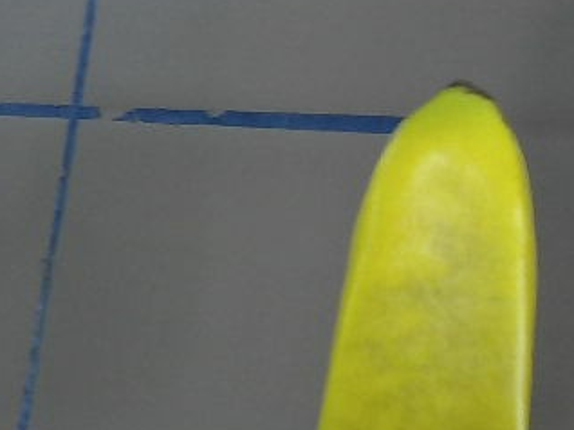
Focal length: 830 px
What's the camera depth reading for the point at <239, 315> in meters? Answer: 0.507 m
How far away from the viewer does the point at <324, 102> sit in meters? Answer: 0.491 m
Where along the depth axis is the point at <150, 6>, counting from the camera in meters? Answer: 0.582 m
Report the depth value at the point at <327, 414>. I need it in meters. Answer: 0.149 m
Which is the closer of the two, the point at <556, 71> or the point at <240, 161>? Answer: the point at <556, 71>
